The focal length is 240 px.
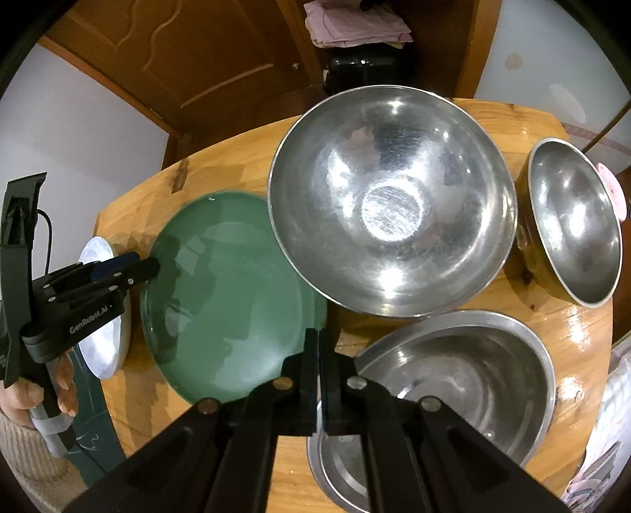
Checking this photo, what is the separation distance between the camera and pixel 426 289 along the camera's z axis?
109mm

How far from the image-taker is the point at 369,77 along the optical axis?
20.81 inches

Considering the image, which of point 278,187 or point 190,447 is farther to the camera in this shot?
point 278,187

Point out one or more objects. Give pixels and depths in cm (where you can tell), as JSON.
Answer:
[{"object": "big bowl", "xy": [391, 197], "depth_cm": 13.8}, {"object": "small bowl", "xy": [572, 221]}, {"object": "green plate", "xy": [221, 312], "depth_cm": 17.7}, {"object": "wide bowl", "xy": [454, 391], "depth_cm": 12.9}]

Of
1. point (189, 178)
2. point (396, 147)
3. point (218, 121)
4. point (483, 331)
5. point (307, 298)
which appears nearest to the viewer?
point (483, 331)

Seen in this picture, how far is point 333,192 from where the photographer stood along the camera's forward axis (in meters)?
0.14

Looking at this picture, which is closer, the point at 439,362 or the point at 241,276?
the point at 439,362

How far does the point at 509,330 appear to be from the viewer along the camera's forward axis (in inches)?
3.46

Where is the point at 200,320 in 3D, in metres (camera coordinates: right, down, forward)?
(-0.095, 0.040, 0.180)

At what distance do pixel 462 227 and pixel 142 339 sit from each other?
0.30 meters

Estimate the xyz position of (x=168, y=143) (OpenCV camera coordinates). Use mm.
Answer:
(-852, -739, 1050)

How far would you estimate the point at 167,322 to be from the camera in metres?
0.19

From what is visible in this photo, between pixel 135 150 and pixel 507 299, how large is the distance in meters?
1.38

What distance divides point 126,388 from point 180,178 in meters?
0.27

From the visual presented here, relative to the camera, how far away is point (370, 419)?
59 mm

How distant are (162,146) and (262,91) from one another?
2.063 feet

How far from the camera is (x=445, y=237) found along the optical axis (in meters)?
0.12

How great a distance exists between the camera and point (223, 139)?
103.3 centimetres
